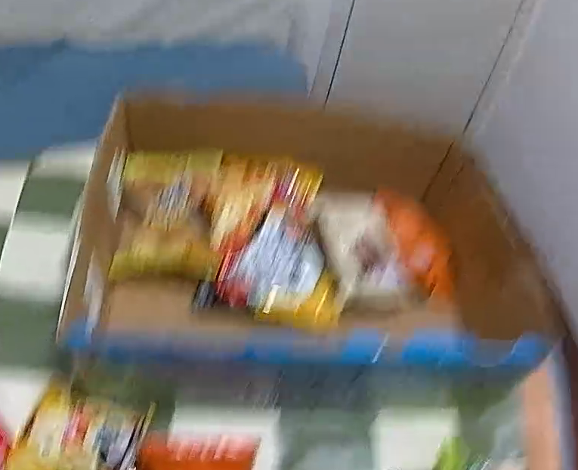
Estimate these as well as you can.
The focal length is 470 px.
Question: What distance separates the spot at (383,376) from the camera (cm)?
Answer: Somewhere near 27.1 cm.

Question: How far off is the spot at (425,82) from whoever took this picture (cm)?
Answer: Somewhere near 198.4 cm.

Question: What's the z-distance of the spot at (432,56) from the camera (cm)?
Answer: I'd estimate 187.6 cm.

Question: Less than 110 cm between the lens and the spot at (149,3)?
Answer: Nope.

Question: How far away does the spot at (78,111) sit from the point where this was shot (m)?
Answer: 1.105 m.

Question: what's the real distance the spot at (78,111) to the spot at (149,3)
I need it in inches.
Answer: Best guess: 23.3 in.

